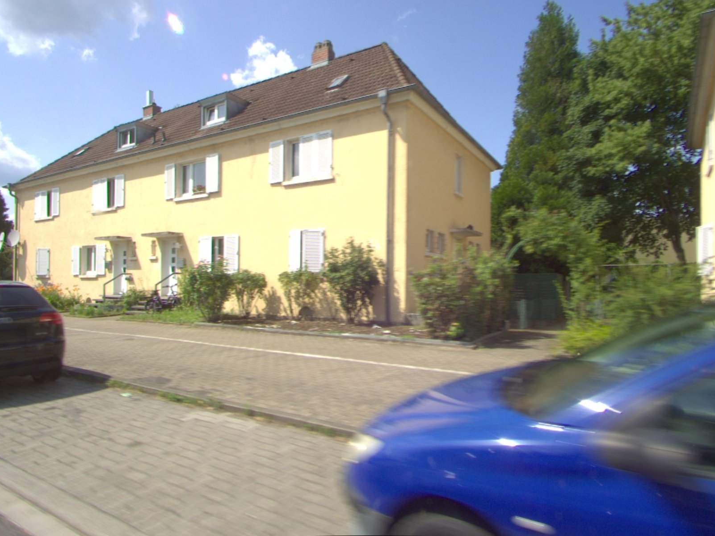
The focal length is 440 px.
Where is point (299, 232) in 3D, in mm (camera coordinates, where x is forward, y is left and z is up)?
(13543, 1766, 1052)

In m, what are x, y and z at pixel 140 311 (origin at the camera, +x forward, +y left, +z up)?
(16.29, 7.97, -1.55)

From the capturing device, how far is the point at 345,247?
12.9m

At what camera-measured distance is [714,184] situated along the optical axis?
36.5 feet

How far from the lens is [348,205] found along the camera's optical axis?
13.0 metres

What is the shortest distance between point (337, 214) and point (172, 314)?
19.5 ft

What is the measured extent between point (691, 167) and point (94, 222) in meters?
25.8

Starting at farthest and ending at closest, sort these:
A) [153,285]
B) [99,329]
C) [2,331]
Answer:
[153,285] > [99,329] > [2,331]

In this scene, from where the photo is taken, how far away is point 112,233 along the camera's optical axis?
64.7ft

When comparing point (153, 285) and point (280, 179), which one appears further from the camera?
point (153, 285)

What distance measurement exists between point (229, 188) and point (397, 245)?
7.10 meters

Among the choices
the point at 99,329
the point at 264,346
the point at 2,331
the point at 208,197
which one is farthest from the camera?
the point at 208,197

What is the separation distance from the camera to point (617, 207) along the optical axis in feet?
59.1

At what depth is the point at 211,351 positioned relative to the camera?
8280 mm

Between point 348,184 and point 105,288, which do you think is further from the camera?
point 105,288

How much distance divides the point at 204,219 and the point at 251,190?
100 inches

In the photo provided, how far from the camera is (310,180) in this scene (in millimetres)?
13717

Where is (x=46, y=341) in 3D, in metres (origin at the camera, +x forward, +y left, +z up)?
(5.83, 4.06, -0.92)

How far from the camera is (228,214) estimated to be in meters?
15.8

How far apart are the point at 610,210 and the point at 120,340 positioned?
689 inches

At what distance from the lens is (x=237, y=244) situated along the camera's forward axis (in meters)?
15.4

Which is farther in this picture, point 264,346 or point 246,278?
point 246,278

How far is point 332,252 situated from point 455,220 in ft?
17.6
